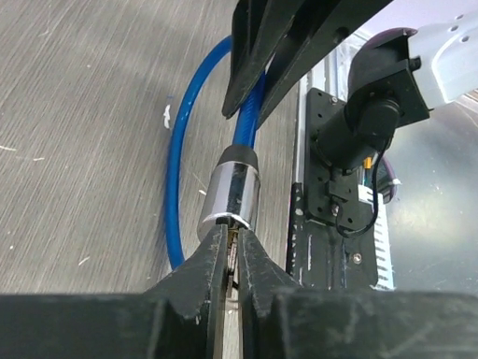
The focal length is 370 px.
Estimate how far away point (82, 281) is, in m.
0.28
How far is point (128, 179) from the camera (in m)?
0.33
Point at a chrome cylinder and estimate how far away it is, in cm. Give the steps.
Position in the image: (233, 186)
Edges: (207, 191), (258, 198)
Size in pixels = sqrt((258 - 207)**2 + (198 - 191)**2) = 51 px
True size ~ 2.3 cm
Depth = focal length * true size / size in pixels = 370 * 2.3 / 51 = 16.7 cm
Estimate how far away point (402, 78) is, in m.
0.32
